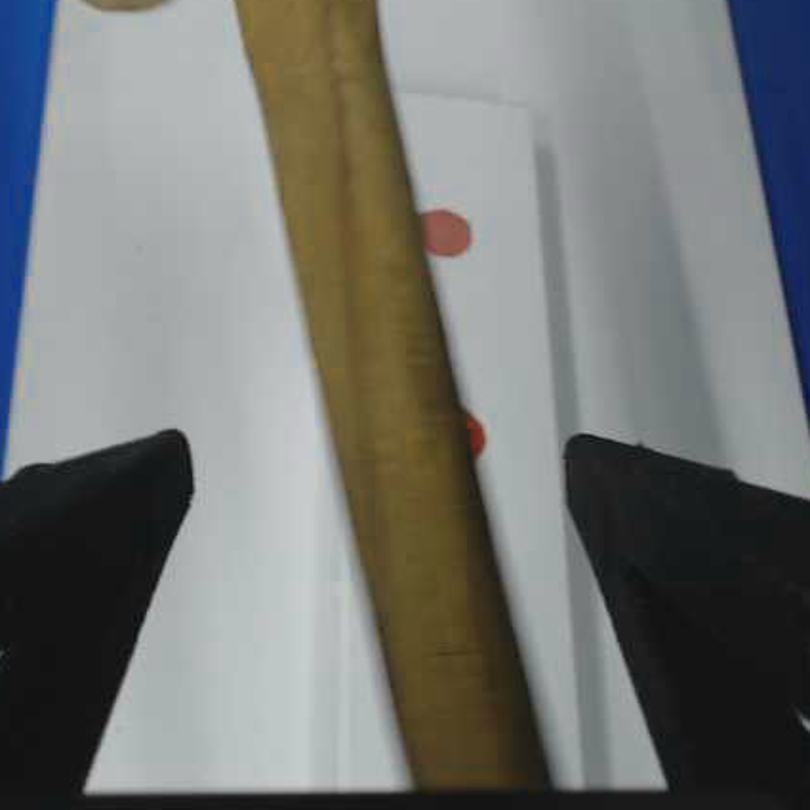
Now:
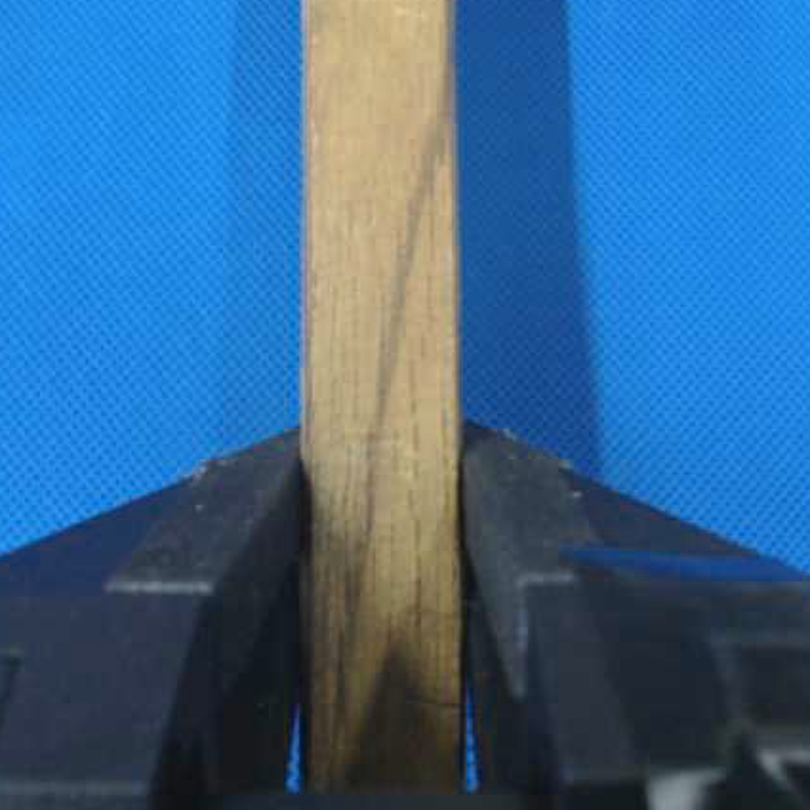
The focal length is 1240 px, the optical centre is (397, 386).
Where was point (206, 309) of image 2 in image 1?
out of view
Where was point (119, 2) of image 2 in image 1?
out of view
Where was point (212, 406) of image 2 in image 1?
out of view
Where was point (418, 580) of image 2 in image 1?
out of view
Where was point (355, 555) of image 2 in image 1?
out of view
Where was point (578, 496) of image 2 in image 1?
on the gripper
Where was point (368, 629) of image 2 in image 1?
out of view
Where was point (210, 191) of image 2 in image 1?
out of view
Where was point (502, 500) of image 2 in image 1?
on the gripper
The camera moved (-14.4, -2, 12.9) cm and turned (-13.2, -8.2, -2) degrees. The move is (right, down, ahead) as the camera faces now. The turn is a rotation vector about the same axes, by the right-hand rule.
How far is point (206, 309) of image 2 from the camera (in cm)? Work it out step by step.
Match in image 1: out of view, so can't triangulate
Depth by eye ≈ 18.3 cm
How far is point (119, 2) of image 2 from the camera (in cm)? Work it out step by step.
Match in image 1: out of view, so can't triangulate
Depth by eye ≈ 19.3 cm
